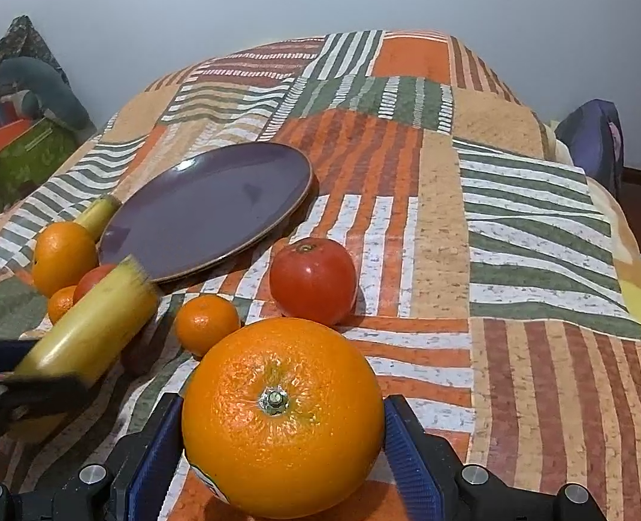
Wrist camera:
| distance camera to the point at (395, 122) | 40.2 cm |
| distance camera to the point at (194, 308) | 18.2 cm |
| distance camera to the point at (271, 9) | 109.7 cm |
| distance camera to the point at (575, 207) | 25.4 cm |
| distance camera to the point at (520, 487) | 10.6 cm |
